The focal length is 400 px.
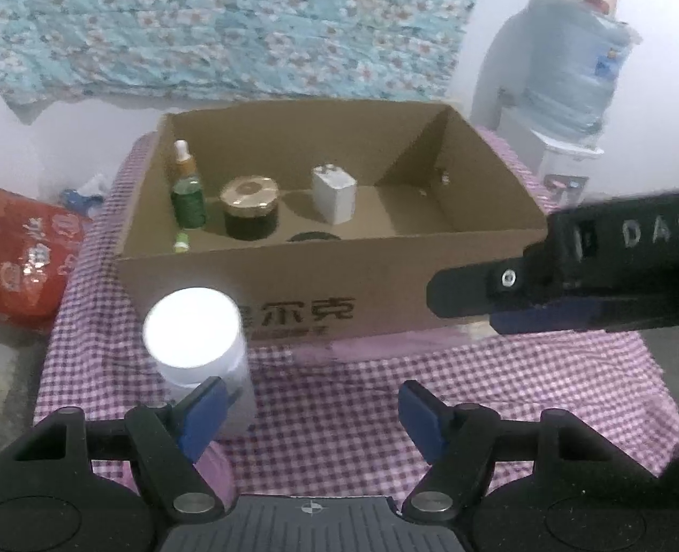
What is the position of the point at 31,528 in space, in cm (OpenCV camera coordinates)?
(-4.9, 4.0, 4.0)

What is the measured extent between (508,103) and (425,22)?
378 millimetres

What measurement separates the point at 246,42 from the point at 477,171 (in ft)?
2.418

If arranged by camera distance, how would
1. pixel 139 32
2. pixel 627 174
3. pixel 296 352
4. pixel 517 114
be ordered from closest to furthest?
1. pixel 296 352
2. pixel 139 32
3. pixel 517 114
4. pixel 627 174

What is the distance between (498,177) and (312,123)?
190 millimetres

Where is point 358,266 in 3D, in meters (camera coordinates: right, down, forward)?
(0.012, -0.006, 0.251)

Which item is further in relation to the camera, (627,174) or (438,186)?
(627,174)

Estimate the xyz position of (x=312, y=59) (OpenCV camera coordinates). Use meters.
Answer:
(-0.058, -0.537, 0.889)

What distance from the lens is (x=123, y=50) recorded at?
2.462 ft

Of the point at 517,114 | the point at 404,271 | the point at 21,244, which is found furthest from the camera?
the point at 517,114

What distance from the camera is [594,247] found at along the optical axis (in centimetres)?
9.2

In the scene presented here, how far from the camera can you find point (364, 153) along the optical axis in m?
0.425

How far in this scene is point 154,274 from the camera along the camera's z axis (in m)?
0.220

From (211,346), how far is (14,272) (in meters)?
0.642

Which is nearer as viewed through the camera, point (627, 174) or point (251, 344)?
point (251, 344)

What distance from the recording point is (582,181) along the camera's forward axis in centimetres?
103.0

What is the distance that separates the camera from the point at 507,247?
264 millimetres

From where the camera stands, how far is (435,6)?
0.826 meters

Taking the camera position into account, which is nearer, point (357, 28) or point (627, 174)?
point (357, 28)

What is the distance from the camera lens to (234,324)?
191mm

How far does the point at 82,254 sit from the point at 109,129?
76.2 cm

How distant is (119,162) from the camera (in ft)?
3.217

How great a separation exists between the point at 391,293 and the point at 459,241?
0.061 m
